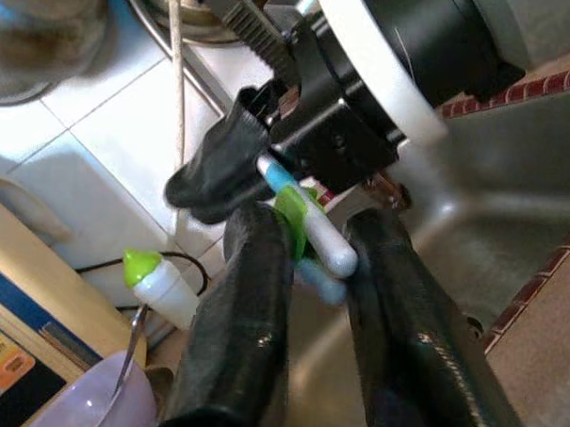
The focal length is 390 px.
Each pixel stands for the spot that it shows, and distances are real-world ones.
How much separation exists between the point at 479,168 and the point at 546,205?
0.090 metres

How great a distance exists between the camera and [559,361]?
149mm

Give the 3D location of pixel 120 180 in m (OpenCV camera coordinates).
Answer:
(-0.220, -0.044, 0.504)

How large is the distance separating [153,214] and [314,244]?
467mm

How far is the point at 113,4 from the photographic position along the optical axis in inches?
18.85

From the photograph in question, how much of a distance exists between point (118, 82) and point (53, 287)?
0.281m

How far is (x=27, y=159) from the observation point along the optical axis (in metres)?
0.470

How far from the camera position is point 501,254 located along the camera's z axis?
44.9 centimetres

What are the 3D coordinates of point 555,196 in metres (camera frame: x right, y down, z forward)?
(0.302, -0.019, 0.418)

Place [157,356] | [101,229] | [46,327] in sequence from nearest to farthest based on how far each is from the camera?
1. [46,327]
2. [157,356]
3. [101,229]

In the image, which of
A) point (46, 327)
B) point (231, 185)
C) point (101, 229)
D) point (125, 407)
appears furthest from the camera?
point (101, 229)

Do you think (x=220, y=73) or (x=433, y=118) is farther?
(x=220, y=73)

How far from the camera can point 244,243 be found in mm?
79

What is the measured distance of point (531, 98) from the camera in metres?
0.372

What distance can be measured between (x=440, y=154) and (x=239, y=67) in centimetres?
30.7

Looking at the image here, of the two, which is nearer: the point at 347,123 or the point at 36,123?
the point at 347,123

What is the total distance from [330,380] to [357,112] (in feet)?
1.368

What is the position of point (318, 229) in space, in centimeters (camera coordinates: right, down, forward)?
(0.8, 0.4, 9.2)

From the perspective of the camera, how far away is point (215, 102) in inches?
20.23

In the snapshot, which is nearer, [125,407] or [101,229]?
[125,407]

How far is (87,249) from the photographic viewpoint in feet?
1.620

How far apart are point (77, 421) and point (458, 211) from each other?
1.635 ft

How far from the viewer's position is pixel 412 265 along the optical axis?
2.93 inches
